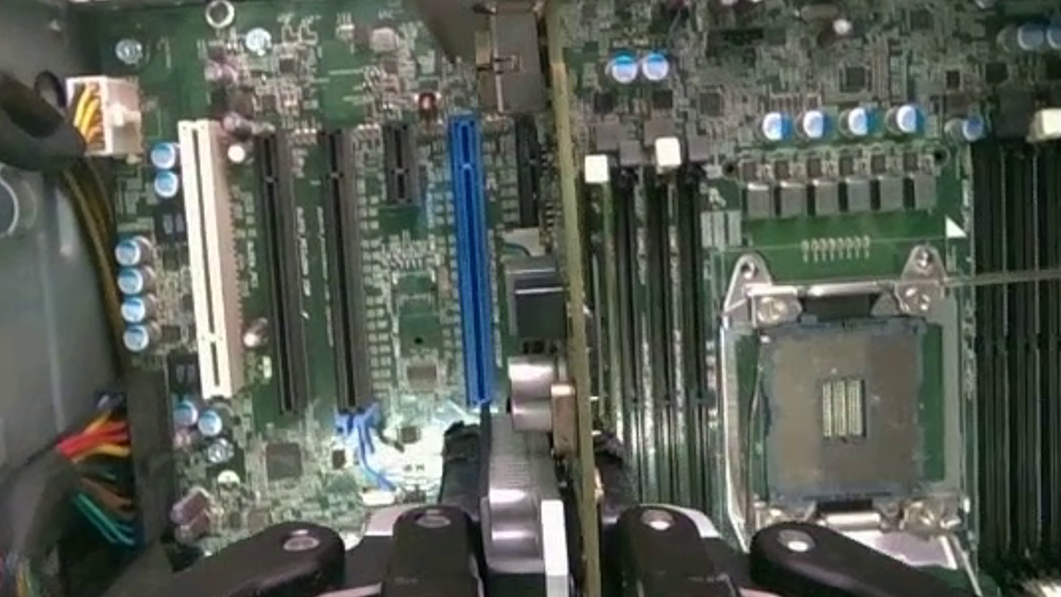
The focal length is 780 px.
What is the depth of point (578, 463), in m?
0.119
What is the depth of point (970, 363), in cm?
24.8
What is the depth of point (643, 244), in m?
0.247
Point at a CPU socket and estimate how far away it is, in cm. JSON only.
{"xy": [837, 403], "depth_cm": 24.9}
